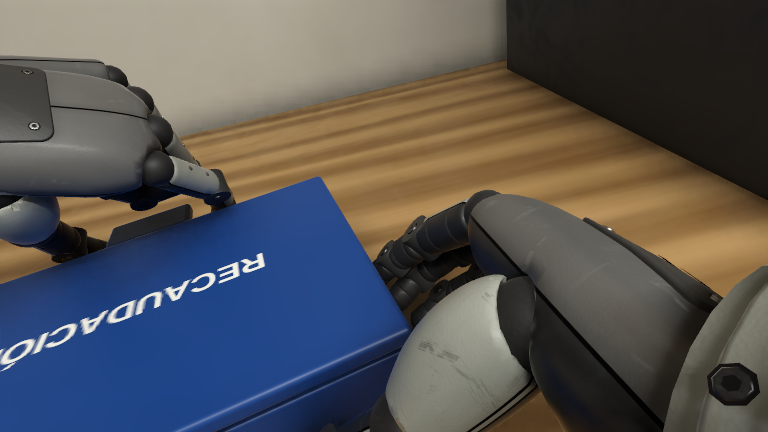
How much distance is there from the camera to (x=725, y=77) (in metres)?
0.227

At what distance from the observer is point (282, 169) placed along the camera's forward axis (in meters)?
0.376

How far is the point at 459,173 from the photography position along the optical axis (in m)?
0.309

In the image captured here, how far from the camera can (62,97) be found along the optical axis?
14.2 centimetres

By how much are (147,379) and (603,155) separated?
304mm

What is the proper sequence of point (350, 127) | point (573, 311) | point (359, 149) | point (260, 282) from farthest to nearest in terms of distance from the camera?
point (350, 127), point (359, 149), point (260, 282), point (573, 311)

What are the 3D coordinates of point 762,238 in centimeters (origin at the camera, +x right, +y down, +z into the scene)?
(19.0, 1.1, 20.0)

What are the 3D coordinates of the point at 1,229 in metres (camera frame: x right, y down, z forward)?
(-0.137, 0.005, 0.142)

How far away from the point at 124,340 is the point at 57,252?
0.084 metres

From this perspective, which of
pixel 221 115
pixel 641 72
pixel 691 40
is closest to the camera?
pixel 691 40

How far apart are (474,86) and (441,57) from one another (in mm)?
88

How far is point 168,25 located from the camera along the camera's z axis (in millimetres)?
458

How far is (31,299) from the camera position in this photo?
16.7cm

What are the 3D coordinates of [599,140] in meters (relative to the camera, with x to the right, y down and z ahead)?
(0.168, -0.059, 0.311)

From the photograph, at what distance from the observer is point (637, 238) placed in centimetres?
21.6

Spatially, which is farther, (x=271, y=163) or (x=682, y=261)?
(x=271, y=163)

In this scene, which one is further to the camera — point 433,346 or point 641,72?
point 641,72

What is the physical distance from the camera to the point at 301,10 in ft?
1.553

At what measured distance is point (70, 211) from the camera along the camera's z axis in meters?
0.386

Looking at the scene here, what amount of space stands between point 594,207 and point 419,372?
209 millimetres

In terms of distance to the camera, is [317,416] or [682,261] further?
[682,261]

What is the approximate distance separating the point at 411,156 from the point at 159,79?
34.7 centimetres

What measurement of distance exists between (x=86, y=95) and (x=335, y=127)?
1.003ft
